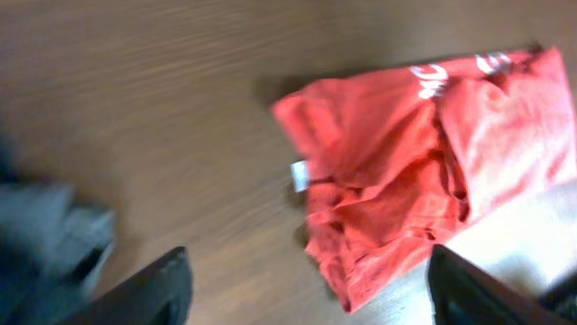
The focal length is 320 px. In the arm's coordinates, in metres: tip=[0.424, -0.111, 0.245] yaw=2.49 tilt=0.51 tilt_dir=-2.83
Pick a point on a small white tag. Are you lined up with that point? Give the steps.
Small white tag: pixel (298, 165)
Spot straight below the gripper: (237, 171)
Gap right in the image ≈ 0.068 m
Gap up in the image ≈ 0.004 m
Image right, in the arm's axes = (cos(yaw), sin(yaw)) = (cos(2.49), sin(2.49)) = (-0.795, 0.606)
Image up, in the arm's axes = (-sin(yaw), cos(yaw)) = (-0.606, -0.795)
Move = gap right × image right + gap up × image up = 0.068 × (-0.795, 0.606) + 0.004 × (-0.606, -0.795) = (-0.056, 0.038) m
Target = tip + move = (0.424, -0.111) + (-0.056, 0.038) = (0.368, -0.073) m
Distance to move = √((-0.056)² + 0.038²) = 0.068 m
Lined up (within 0.02 m)? 0.068 ≥ 0.02, so no
